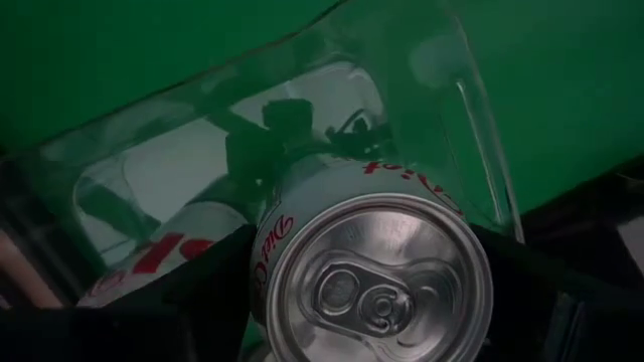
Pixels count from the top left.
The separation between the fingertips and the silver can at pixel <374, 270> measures 3.4 cm.
